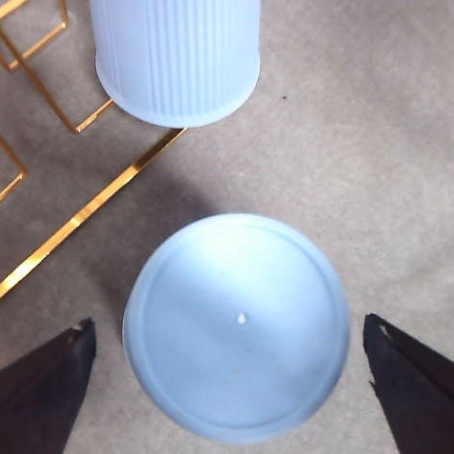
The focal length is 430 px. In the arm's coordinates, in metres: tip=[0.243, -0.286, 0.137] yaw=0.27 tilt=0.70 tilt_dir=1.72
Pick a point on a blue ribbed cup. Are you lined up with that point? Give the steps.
Blue ribbed cup: pixel (178, 58)
Going straight down, the gripper lands at: (230, 334)
Gap right in the picture ≈ -0.019 m
Gap up in the picture ≈ 0.110 m
Picture right, in the arm's axes = (cos(yaw), sin(yaw)) = (cos(0.27), sin(0.27)) = (0.964, 0.267)
Picture up, in the arm's axes = (-sin(yaw), cos(yaw)) = (-0.267, 0.964)
Move = gap right × picture right + gap up × picture up = -0.019 × (0.964, 0.267) + 0.110 × (-0.267, 0.964) = (-0.048, 0.101) m
Goal = tip + move = (0.243, -0.286) + (-0.048, 0.101) = (0.195, -0.185) m
Length of the move = √((-0.048)² + 0.101²) = 0.112 m
Lined up (within 0.02 m)? 0.112 ≥ 0.02, so no
